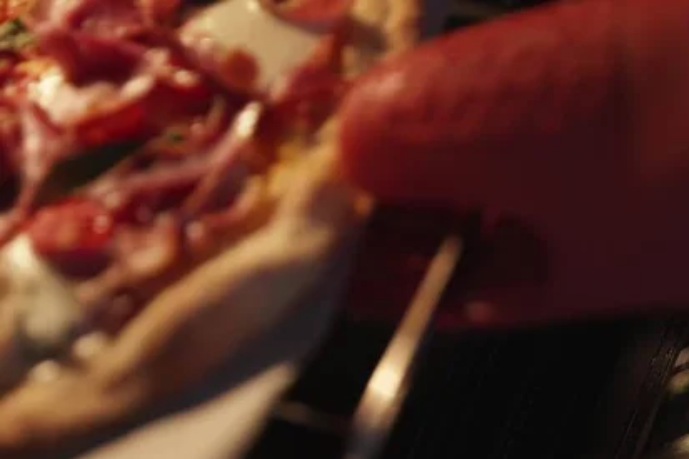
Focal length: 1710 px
Ignore everything else; how wide is the tomato slice at pixel <74, 236>?
[A] 1.2 in
[B] 2.6 in
Answer: [A] 1.2 in
How far into the scene is the tomato slice at pixel <74, 236>, counting from the camera?
[A] 14.2 in
[B] 8.1 in
[C] 24.7 in
[D] 4.7 in
Answer: [C] 24.7 in
What is the true 3D distance from the tomato slice at pixel <74, 236> to the green herb leaf at pixel <84, 169>?
[A] 13.2 in
[B] 3.0 in
[C] 6.3 in
[D] 1.4 in
Answer: [D] 1.4 in
Depth of the green herb leaf at pixel <84, 169> from the viewer?
[A] 11.0 in
[B] 25.6 in
[C] 16.8 in
Answer: [B] 25.6 in
